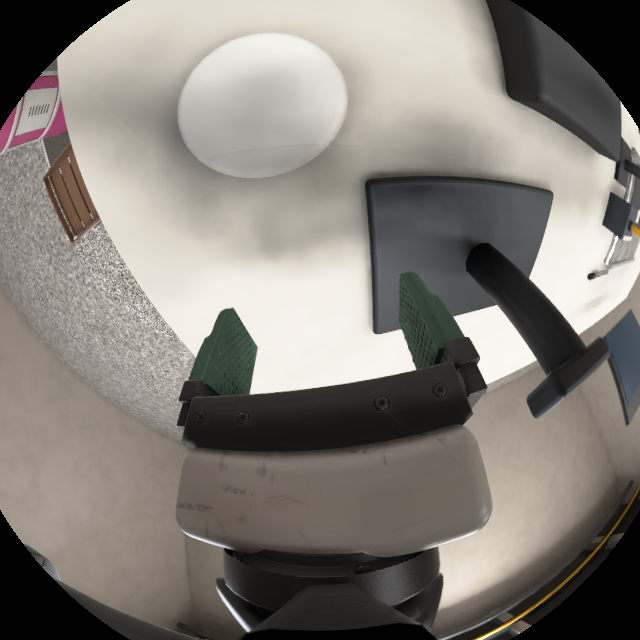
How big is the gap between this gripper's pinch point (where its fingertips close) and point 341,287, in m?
0.099

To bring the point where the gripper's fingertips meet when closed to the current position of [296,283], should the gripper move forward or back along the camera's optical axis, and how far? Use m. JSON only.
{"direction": "forward", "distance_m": 0.083}

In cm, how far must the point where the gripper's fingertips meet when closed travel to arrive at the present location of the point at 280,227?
9.0

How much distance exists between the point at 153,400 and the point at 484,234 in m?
2.808

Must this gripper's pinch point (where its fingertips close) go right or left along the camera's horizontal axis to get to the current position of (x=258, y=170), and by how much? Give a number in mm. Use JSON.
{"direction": "left", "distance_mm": 36}

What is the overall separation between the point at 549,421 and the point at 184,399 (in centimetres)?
500.3

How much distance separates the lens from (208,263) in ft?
0.607

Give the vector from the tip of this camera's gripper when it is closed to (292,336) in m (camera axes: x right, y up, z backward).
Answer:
(-0.033, -0.023, -0.135)

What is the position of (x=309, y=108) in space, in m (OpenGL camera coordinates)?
(-0.006, 0.116, -0.084)

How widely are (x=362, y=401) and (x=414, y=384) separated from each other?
0.016 metres

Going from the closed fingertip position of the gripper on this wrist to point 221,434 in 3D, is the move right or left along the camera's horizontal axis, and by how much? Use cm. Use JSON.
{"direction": "left", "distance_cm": 3.2}

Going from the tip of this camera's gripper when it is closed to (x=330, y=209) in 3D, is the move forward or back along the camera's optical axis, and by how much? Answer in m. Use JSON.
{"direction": "forward", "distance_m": 0.035}

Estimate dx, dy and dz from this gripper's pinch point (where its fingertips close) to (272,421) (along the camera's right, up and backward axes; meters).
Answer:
(-0.014, -0.034, 0.069)

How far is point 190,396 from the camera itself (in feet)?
0.265

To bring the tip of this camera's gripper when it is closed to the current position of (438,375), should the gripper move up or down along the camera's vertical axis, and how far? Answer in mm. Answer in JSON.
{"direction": "down", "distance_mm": 20}

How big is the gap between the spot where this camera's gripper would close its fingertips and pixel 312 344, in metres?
0.154

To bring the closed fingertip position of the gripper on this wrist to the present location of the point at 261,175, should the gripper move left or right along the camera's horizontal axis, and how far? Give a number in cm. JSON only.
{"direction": "left", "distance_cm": 3.5}

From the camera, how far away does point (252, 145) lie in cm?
9.6

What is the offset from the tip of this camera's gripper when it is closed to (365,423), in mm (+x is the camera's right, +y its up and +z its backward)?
(13, -31, 75)

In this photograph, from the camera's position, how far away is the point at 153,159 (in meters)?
0.108
